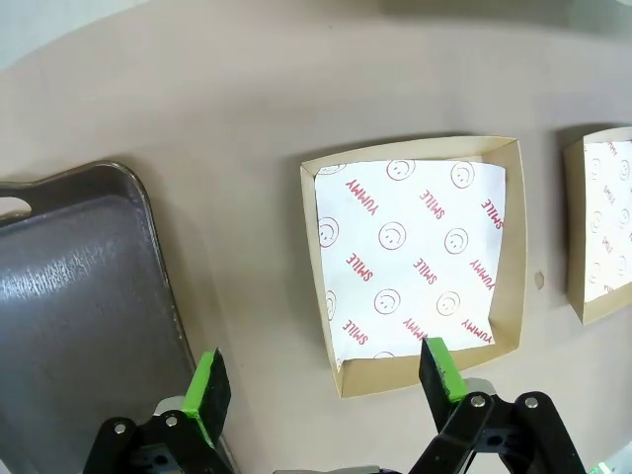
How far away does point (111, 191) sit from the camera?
0.640 ft

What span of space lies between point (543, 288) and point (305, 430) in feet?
0.699

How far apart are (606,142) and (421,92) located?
17.4cm

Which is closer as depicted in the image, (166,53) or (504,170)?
(166,53)

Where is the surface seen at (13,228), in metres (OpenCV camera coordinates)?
(-0.223, -0.010, 0.196)

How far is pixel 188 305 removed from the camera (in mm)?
218

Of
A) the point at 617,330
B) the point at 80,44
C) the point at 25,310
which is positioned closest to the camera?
the point at 80,44

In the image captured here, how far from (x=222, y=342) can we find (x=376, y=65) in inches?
7.91

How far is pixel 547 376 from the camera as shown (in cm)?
25.8

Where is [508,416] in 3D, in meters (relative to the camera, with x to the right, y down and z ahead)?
(0.057, 0.051, 0.086)

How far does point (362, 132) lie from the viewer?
0.205 m

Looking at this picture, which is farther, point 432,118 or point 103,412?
point 103,412

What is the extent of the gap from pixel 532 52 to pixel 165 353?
33.6 cm

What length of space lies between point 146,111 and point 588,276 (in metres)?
0.353

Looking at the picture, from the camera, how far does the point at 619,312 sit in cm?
25.5

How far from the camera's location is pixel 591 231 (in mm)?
232

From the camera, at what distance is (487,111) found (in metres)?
0.207

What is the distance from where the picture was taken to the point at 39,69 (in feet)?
0.580

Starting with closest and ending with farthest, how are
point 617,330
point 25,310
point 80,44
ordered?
point 80,44, point 25,310, point 617,330

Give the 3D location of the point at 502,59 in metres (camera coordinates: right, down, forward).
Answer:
(0.128, -0.125, 0.200)

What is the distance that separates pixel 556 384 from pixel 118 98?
0.422 m

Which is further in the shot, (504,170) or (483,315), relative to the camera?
(483,315)

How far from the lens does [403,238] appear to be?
219mm
